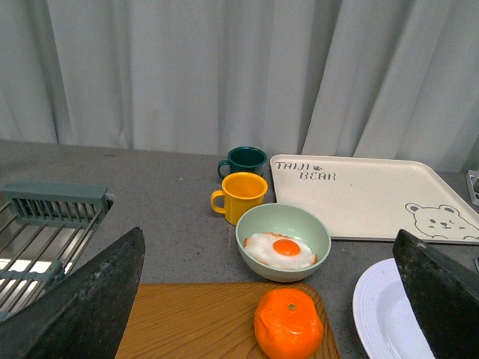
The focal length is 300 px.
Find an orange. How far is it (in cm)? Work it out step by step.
Location: (288, 322)
Edges: (253, 323), (322, 323)
Apparent size = 322 - 253 = 69 px
Physical size ~ 7.2 cm
Distance from the camera = focal length * physical size / apparent size = 300 * 7.2 / 69 = 31.3 cm
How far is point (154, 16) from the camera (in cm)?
57.1
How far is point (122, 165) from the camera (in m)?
0.672
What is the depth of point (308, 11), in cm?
55.6
